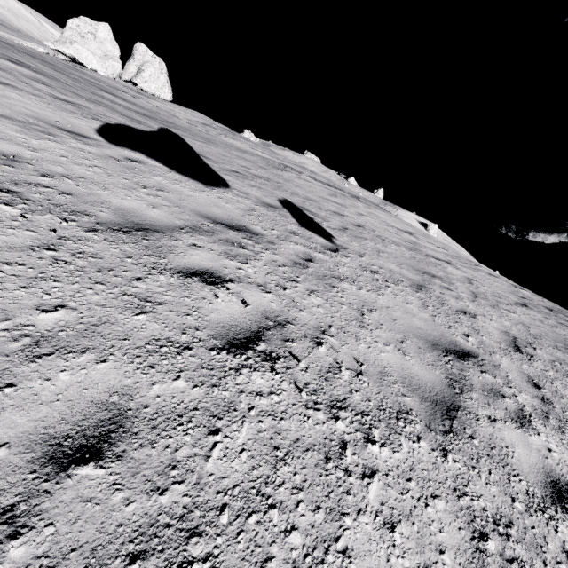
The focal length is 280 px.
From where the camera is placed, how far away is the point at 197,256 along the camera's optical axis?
360 cm

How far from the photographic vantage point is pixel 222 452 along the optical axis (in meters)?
1.73

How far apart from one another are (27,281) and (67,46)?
46231 millimetres

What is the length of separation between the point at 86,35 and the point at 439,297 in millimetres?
49029

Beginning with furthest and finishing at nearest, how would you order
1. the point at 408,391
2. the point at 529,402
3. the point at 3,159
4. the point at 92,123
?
the point at 92,123 > the point at 529,402 > the point at 3,159 > the point at 408,391

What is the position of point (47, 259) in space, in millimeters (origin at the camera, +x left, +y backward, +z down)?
(2074, -2490, -214)

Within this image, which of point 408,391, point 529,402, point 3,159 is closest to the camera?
point 408,391

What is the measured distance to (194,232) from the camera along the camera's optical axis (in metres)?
4.18

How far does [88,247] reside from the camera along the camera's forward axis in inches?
113

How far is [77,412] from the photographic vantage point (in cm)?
159

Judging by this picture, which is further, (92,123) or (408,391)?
(92,123)

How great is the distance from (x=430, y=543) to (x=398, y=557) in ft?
0.97

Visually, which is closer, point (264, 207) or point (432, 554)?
point (432, 554)

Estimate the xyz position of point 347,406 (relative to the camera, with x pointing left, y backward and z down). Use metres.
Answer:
(-0.55, -2.47, 1.06)

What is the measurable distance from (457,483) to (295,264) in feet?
11.0

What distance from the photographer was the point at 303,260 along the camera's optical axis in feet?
16.5

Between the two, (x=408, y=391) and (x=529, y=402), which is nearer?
(x=408, y=391)

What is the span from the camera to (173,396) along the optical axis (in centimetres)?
191

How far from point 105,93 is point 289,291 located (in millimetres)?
14259

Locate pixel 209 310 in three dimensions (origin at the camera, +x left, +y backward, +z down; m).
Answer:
(0.74, -2.81, 0.26)

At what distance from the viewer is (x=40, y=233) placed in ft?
8.98

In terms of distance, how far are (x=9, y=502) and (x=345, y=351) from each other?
2.70 m

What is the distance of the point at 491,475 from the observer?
2.46 metres
